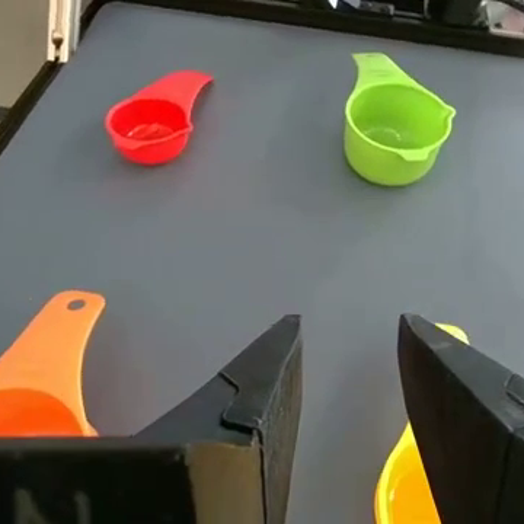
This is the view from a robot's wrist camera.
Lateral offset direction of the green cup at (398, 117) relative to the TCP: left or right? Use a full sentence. Relative to my fingers, the green cup at (398, 117) is on my right.
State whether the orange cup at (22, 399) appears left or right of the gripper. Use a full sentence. Measured against the claw, the orange cup at (22, 399) lies left.
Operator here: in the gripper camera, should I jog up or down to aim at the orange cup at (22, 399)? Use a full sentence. From the wrist cam's viewpoint, getting the tool on the orange cup at (22, 399) means going down.
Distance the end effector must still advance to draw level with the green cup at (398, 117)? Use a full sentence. The fingertips would draw level with the green cup at (398, 117) after a forward move of 31.9 centimetres.
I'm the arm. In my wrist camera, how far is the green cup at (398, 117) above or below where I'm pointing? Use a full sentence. In the gripper's frame, the green cup at (398, 117) sits relative to its pointing line, up or down, at 2.8 centimetres up.
